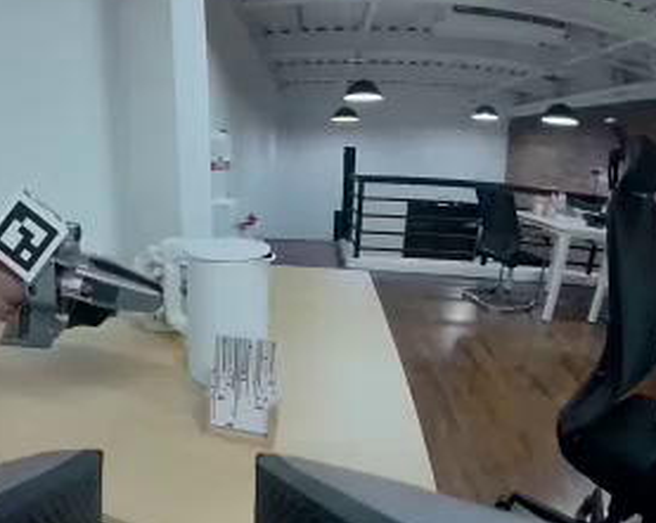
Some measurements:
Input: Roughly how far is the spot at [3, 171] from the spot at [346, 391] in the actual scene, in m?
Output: Just about 0.97 m.
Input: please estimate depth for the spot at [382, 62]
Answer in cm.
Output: About 508 cm.
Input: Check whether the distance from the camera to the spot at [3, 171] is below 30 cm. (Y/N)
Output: N.
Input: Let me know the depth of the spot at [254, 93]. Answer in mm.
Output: I'd estimate 4118 mm.
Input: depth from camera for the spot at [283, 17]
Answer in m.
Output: Somewhere near 4.08 m.
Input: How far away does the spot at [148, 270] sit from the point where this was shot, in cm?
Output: Roughly 62 cm from the viewpoint.
